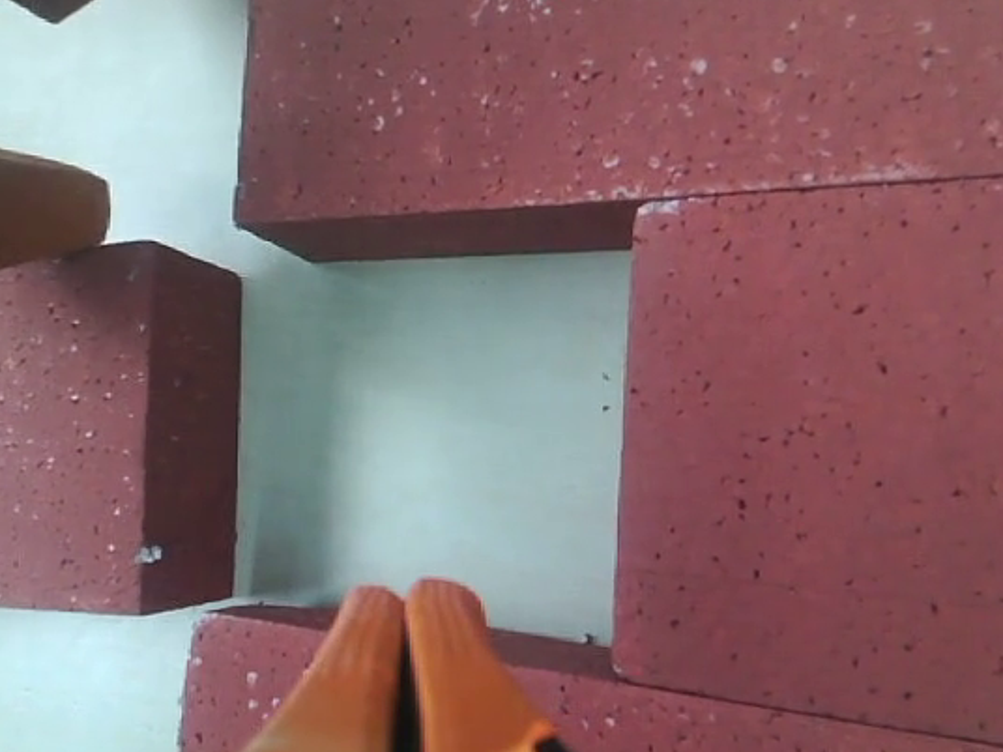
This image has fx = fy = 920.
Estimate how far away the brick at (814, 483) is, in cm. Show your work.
Actual size ≈ 11.8 cm
Endpoints: (814, 193), (814, 711)
Size in the image = 711 - 193 = 518 px
Depth = focal length · actual size / size in the image = 920 · 11.8 / 518 = 21.0 cm
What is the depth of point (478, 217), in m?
0.262
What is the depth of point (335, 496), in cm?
31.3
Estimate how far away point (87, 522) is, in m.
0.286
